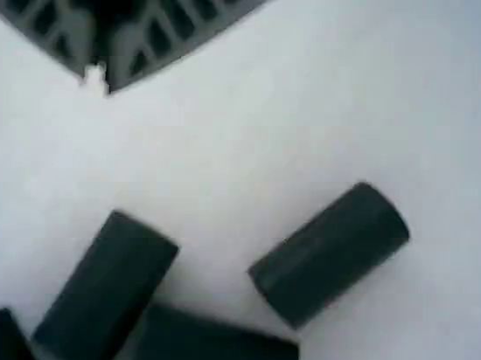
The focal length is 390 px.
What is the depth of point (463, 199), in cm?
23.2
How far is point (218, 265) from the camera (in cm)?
22.3
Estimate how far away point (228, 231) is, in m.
0.22
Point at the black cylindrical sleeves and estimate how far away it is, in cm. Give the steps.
Location: (108, 293)
Edges: (73, 273), (140, 315)
Span in the image = √((140 - 73)² + (315 - 273)²) = 79 px
True span ≈ 3.8 cm
Depth = focal length × true span / span in the image = 390 × 3.8 / 79 = 18.8 cm
